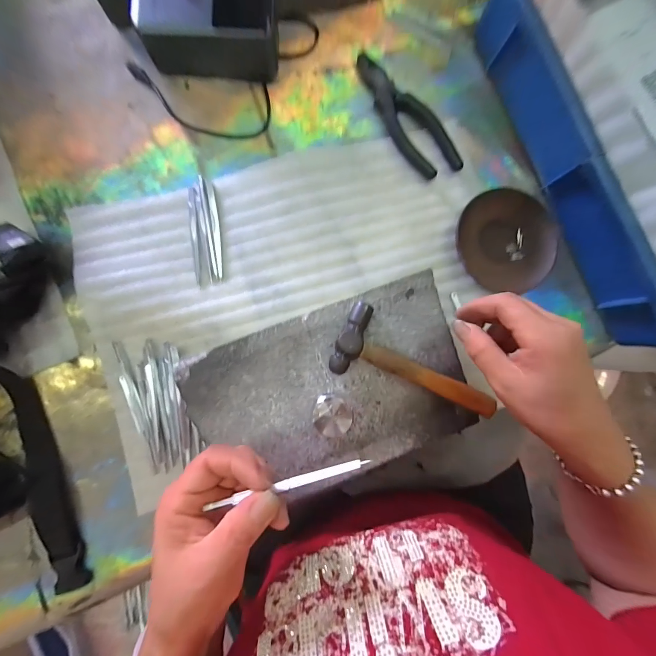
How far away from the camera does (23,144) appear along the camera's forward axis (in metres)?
0.322

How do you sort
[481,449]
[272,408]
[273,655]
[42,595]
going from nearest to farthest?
[273,655] → [272,408] → [42,595] → [481,449]

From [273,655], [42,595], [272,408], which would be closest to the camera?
[273,655]

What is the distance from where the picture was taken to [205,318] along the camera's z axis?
12.74 inches

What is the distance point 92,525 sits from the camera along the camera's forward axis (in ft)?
1.025

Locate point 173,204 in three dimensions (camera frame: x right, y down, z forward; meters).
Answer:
(-0.162, -0.129, 0.330)

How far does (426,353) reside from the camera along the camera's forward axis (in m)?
0.290

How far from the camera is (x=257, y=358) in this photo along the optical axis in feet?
0.907

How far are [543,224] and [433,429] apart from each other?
0.267 meters

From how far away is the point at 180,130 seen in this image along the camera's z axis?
0.337 meters

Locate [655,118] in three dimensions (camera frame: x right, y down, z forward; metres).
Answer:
(0.395, -0.252, 0.379)

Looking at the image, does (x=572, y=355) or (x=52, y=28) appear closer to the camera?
(x=572, y=355)

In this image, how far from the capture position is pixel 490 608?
0.193 m

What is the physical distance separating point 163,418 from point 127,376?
57 millimetres

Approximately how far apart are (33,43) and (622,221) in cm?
61.4

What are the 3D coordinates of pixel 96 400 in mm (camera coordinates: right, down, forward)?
(-236, 74, 320)

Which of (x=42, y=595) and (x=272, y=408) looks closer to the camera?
(x=272, y=408)

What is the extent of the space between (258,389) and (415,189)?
0.903 feet

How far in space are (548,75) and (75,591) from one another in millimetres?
676

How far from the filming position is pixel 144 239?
0.324m

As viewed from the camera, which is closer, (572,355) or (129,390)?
(572,355)

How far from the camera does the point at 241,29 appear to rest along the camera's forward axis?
300 millimetres

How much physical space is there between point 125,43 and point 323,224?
0.289m
